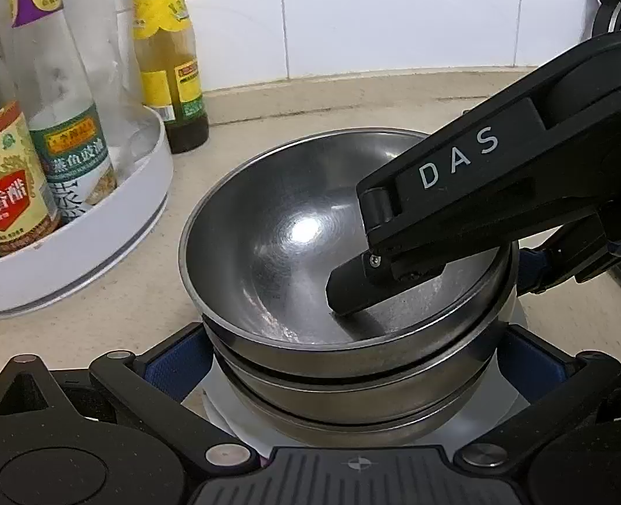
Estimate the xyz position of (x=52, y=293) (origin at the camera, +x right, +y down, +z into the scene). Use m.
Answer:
(-0.204, 0.035, 0.298)

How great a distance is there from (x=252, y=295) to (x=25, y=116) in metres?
0.24

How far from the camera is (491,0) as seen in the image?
1.571ft

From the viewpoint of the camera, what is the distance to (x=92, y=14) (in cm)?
29.1

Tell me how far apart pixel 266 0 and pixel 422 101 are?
9.75 inches

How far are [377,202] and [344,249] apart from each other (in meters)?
0.07

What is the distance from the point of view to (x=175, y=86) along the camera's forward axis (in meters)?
0.43

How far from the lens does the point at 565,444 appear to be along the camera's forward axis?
5.6 centimetres

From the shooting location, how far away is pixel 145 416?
7.5 cm

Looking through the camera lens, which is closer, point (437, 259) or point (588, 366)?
point (588, 366)

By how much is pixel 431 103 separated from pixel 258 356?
51.8cm

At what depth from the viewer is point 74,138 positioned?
11.16 inches

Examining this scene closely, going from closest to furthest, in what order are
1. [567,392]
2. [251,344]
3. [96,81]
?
[567,392]
[251,344]
[96,81]

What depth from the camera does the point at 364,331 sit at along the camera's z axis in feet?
0.48

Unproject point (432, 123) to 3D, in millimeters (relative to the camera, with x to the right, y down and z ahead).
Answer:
(147, -157, 496)

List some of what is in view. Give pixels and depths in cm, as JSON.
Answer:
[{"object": "green-labelled bottle", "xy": [166, 31], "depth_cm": 38.5}, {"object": "white two-tier rack", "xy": [70, 234], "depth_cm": 28.2}]

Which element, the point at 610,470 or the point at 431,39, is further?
the point at 431,39

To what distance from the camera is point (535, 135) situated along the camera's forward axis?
0.08m
